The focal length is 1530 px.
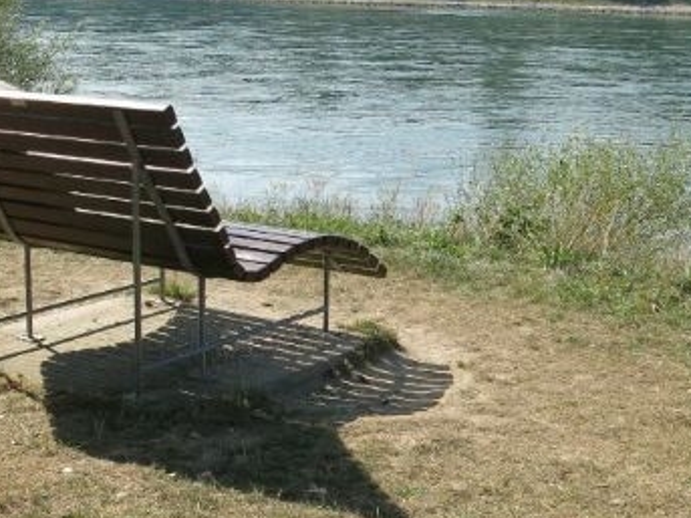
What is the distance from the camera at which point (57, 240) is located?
21.8 feet

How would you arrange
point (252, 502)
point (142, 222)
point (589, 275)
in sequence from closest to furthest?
point (252, 502) → point (142, 222) → point (589, 275)

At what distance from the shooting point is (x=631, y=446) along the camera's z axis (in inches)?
226

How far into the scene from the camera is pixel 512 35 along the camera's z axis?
67.0 metres

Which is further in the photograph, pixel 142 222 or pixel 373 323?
pixel 373 323

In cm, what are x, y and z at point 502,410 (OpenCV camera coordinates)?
(63, 61, 618)

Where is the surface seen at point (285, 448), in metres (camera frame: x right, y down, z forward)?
(-0.22, 0.68, 5.52)

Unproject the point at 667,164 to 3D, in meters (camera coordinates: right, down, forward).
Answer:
(3.26, -0.96, 15.56)

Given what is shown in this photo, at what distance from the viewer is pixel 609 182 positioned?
14.5 metres

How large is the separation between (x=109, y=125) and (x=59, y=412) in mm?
1118

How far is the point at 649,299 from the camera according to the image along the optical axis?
835 cm

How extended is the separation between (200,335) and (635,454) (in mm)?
1951

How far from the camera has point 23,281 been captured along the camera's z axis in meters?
8.24

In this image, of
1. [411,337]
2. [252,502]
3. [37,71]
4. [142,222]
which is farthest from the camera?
[37,71]

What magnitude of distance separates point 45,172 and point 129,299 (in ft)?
5.17

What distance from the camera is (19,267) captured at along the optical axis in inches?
335

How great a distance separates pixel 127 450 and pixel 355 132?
92.7ft

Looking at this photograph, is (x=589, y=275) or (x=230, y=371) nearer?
(x=230, y=371)

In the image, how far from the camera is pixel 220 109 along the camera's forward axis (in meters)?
37.0

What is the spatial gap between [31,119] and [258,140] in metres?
25.8

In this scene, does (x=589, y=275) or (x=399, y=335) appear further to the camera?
(x=589, y=275)

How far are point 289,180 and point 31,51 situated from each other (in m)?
5.80

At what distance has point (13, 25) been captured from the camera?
2841 cm
